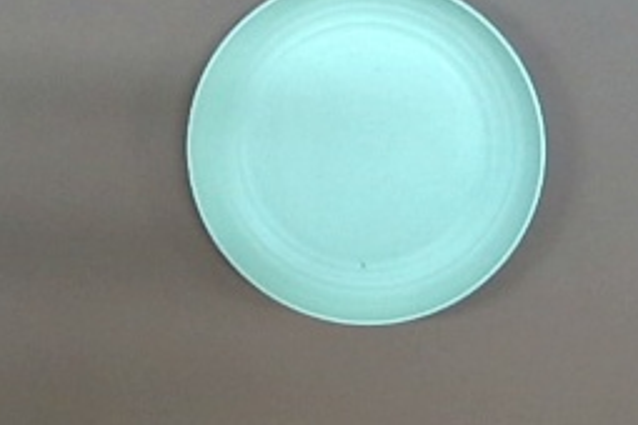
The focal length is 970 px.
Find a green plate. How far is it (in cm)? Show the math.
Position in the image: (364, 116)
Endpoints: (188, 148), (544, 148)
Span in the image = 544 - 188 = 356 px
Real span ≈ 22.4 cm
Distance = focal length × real span / span in the image = 970 × 22.4 / 356 = 61.0 cm
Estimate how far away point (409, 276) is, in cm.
64.1
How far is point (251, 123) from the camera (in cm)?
62.2
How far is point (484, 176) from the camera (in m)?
0.62
